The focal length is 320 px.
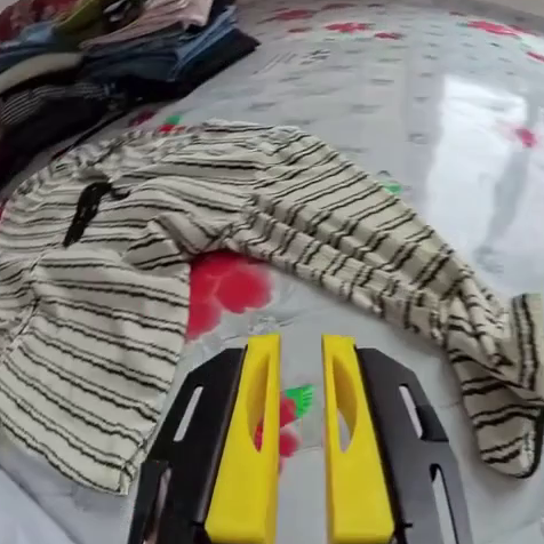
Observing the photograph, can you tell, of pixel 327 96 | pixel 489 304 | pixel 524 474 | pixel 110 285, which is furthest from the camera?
pixel 327 96

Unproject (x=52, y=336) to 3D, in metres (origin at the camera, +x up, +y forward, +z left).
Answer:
(-0.084, 0.436, 0.349)

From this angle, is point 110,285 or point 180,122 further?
point 180,122

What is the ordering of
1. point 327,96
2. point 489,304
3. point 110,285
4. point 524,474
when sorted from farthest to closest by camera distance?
point 327,96 > point 110,285 > point 489,304 > point 524,474

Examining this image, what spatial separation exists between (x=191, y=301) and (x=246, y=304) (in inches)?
3.07

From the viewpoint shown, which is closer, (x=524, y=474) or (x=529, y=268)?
(x=524, y=474)

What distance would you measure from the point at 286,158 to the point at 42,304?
48.5cm

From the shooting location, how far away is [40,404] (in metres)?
0.360

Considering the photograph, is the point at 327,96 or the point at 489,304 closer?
the point at 489,304

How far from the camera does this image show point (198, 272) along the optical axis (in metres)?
0.442

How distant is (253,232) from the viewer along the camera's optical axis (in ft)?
1.482

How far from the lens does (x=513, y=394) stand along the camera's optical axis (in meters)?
0.239

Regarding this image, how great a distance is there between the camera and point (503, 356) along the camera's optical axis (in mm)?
243

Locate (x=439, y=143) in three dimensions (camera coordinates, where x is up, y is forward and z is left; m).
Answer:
(0.246, 0.526, -0.295)

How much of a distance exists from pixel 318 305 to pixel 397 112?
0.490 m

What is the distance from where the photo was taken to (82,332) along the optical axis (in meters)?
0.418

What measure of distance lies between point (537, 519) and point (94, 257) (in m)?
0.679

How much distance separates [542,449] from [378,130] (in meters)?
0.568

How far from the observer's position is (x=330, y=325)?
1.139 feet

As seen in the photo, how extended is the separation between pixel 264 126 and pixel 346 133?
6.60 inches

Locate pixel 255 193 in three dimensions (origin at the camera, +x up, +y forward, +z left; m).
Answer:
(0.121, 0.496, 0.026)

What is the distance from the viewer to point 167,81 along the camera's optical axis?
0.854 m

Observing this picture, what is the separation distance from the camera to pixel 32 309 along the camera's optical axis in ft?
1.597
